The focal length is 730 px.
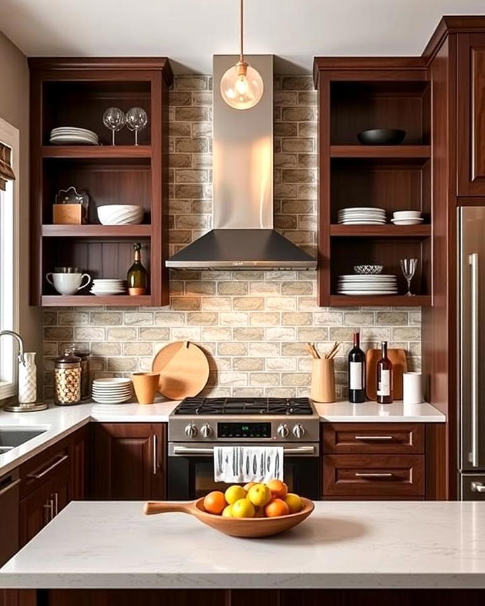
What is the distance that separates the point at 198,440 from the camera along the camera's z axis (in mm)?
3598

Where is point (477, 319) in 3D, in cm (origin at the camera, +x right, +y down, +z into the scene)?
(113, 8, 350)

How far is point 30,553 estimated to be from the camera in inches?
67.3

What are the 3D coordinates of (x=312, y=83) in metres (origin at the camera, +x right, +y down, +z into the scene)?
(0.41, -1.29, 4.27)

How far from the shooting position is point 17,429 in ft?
10.8

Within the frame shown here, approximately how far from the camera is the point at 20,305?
3916 millimetres

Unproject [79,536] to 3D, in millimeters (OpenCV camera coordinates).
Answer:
(-413, 592, 1840)

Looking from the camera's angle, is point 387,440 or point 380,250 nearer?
point 387,440

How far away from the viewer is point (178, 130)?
4.30 meters

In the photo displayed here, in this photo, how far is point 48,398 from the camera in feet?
14.0

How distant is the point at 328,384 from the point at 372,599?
236 cm

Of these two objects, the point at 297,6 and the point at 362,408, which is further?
the point at 362,408

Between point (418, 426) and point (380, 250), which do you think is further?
point (380, 250)

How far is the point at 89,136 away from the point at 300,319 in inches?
62.9

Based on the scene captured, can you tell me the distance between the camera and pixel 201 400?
4.10 metres

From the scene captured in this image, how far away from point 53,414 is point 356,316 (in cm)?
181

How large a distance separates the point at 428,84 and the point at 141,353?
225cm

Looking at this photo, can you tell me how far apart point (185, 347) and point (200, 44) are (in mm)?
1692

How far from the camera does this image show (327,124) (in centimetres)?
402

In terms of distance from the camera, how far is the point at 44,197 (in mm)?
4094

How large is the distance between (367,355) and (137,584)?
2.87 m
